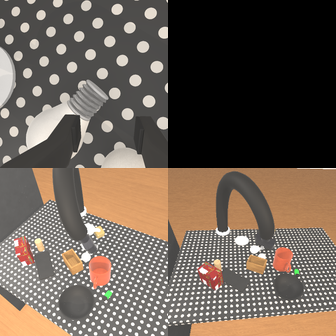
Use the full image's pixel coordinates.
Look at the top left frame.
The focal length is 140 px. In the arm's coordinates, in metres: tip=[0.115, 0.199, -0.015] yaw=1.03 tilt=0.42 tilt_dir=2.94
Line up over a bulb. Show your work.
Bulb: pixel (69, 107)
Spot straight below the gripper: (115, 116)
Gap right in the picture ≈ -0.034 m
Gap up in the picture ≈ 0.011 m
Picture right, in the arm's axes = (cos(yaw), sin(yaw)) = (cos(1.03), sin(1.03)) = (0.515, 0.857)
Picture up, in the arm's axes = (-sin(yaw), cos(yaw)) = (-0.857, 0.515)
Move = gap right · picture right + gap up · picture up = -0.034 · (0.515, 0.857) + 0.011 · (-0.857, 0.515) = (-0.027, -0.023) m
Goal = tip + move = (0.115, 0.199) + (-0.027, -0.023) = (0.088, 0.176) m
Length of the move = √((-0.027)² + (-0.023)²) = 0.035 m
Lined up already (within 0.02 m)? 0.035 ≥ 0.02, so no
